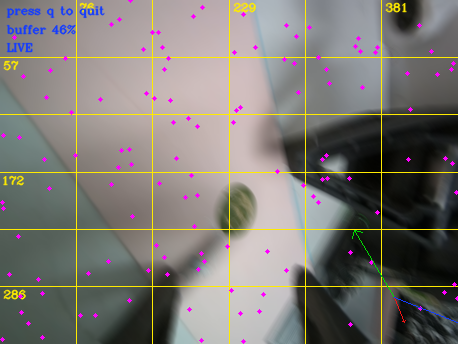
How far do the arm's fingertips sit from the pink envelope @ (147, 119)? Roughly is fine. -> around 8 centimeters
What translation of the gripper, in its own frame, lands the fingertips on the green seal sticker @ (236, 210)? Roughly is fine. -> 0 centimeters to the left; 1 centimeter up; 4 centimeters forward
